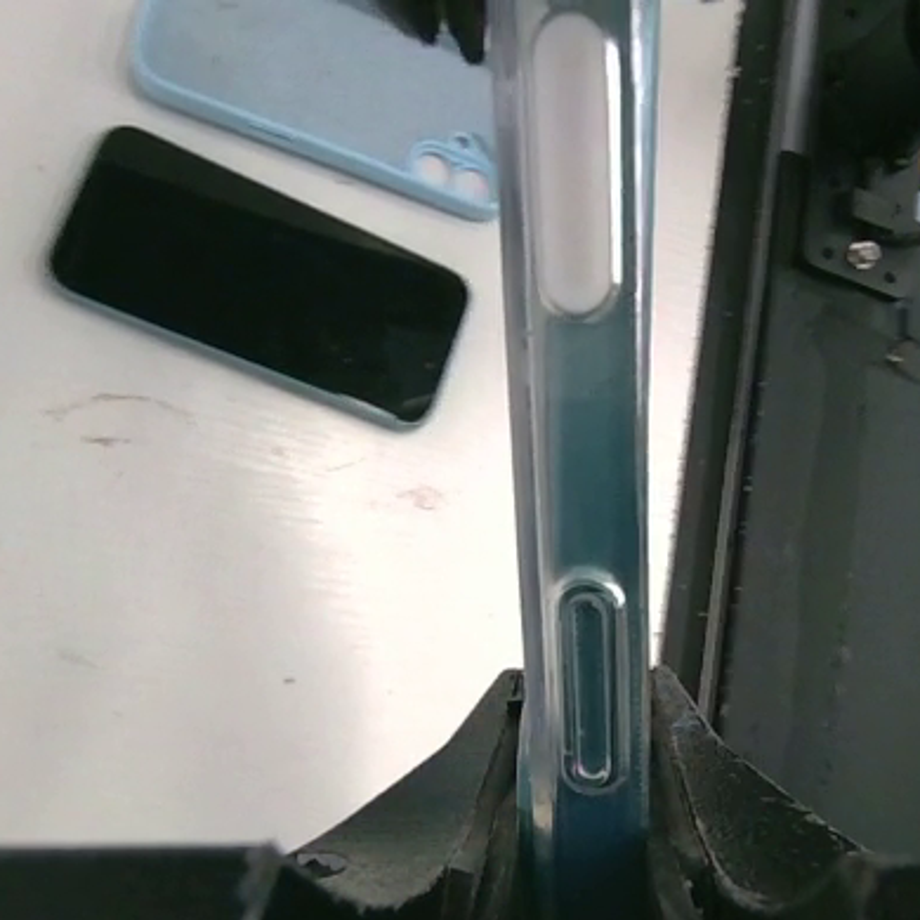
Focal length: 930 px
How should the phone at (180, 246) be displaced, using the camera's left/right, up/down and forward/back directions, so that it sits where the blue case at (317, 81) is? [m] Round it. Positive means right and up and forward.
(+0.04, +0.07, +0.02)
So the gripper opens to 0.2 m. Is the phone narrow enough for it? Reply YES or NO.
YES
